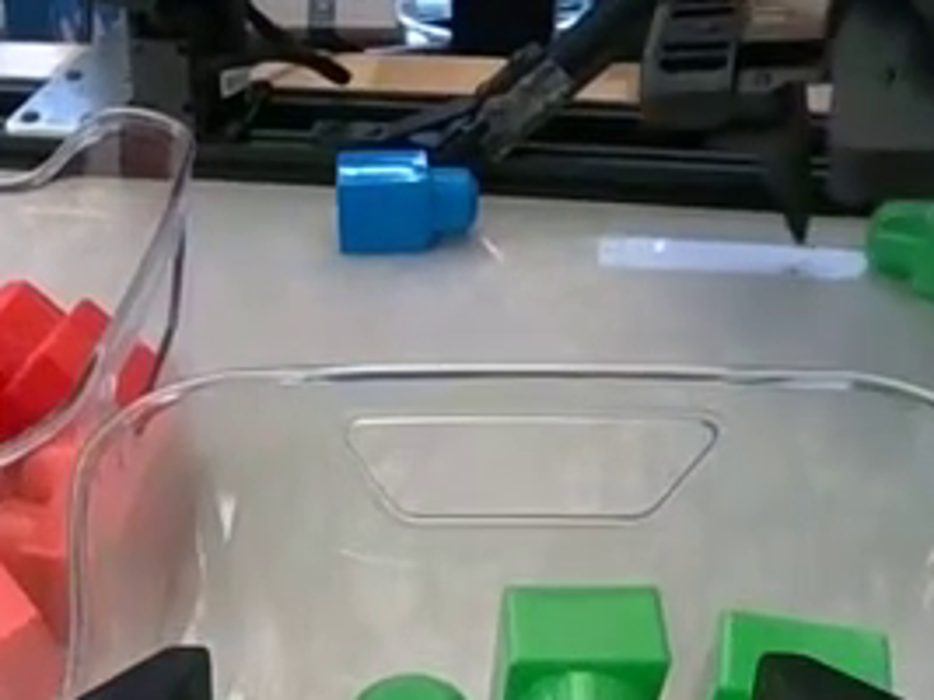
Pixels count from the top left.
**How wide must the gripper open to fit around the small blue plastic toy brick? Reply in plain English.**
Something like 40 millimetres.

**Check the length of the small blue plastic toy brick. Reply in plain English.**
About 57 millimetres.

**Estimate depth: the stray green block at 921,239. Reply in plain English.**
That's 441 millimetres.

